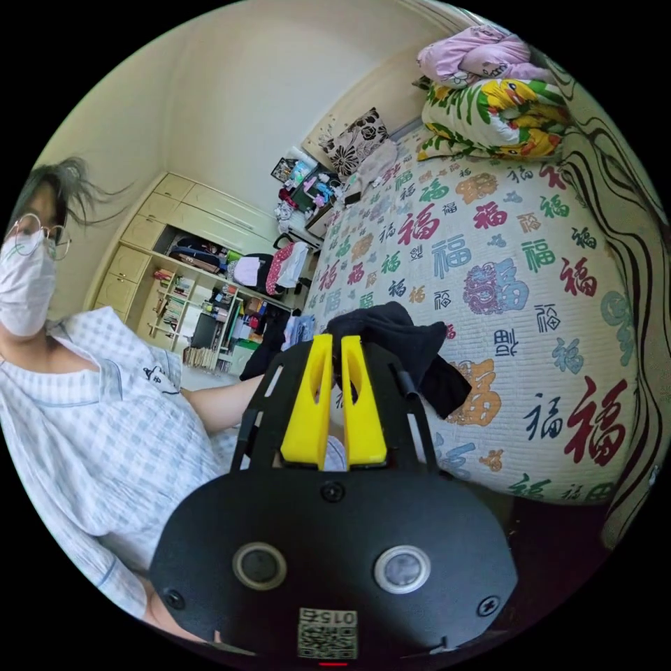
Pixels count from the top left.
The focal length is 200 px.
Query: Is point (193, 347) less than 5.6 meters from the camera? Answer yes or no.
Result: yes
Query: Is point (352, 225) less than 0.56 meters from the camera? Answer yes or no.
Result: no
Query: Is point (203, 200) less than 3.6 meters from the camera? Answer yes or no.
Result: yes
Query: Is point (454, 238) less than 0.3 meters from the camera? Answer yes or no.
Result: no
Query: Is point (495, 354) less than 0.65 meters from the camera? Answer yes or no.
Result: yes
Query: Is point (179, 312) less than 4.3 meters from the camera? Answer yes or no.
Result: yes
